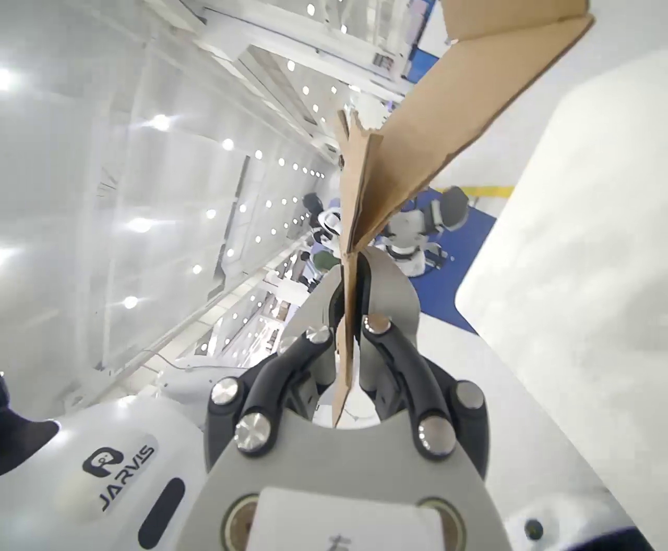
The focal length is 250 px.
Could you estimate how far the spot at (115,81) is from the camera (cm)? 255.7 cm.
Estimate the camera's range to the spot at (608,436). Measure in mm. 260 mm.
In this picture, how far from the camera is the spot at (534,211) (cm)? 52.7 cm.
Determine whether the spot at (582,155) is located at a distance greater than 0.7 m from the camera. No.
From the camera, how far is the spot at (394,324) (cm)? 8.7 cm.
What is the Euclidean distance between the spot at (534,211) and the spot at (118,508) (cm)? 77.6 cm.
